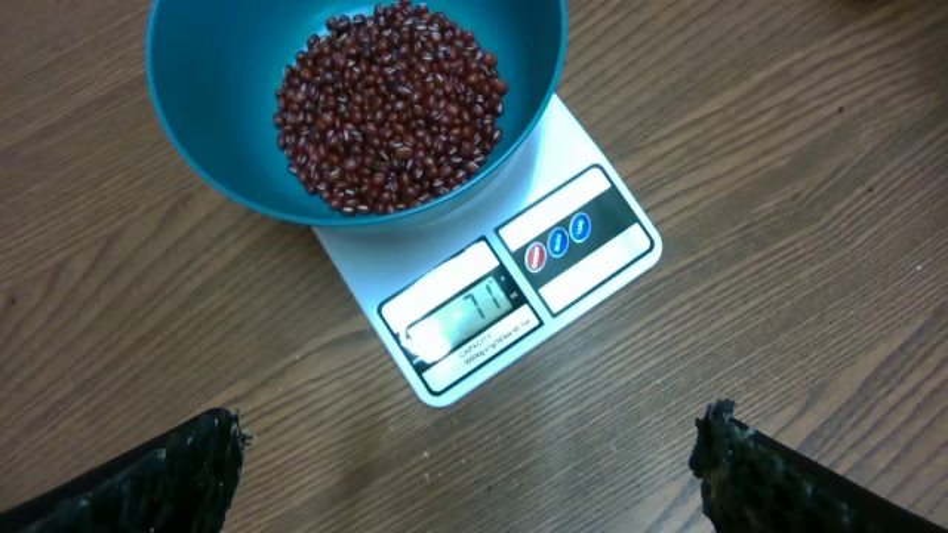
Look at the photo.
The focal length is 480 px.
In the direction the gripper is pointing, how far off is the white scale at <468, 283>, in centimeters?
15.0 centimeters.

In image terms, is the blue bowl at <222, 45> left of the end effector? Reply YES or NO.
YES.

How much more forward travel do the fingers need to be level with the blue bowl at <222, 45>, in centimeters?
17.3 centimeters.

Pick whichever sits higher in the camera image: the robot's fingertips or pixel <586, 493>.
The robot's fingertips.

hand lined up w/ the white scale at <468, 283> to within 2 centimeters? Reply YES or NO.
NO.

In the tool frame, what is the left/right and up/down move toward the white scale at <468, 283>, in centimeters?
0.3 centimeters to the left / 4.5 centimeters down.

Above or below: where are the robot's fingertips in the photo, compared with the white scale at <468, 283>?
Below.

